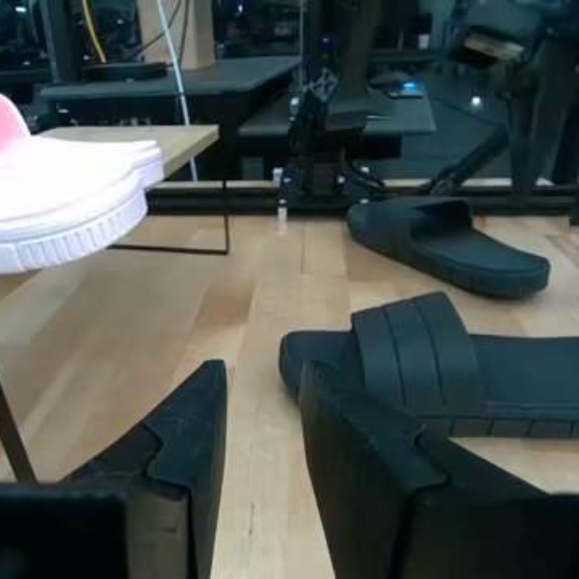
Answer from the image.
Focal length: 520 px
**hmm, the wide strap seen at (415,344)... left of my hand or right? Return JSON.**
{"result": "right"}

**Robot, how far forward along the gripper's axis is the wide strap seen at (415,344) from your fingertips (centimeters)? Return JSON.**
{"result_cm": 20.5}

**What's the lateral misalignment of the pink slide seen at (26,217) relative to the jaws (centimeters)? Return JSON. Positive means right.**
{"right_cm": -9.0}

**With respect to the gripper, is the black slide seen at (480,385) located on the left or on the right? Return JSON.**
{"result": "right"}

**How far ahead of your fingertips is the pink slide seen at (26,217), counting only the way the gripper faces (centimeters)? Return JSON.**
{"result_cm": 12.1}

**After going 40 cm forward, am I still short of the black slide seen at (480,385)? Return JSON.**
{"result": false}

